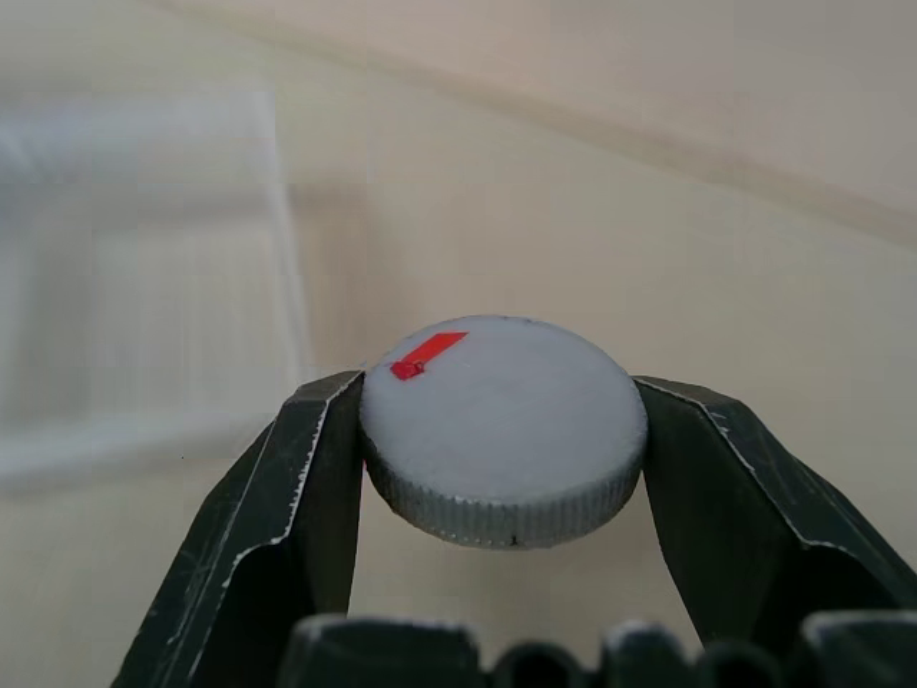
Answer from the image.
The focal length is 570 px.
The true width of the lid is 4.3 centimeters.
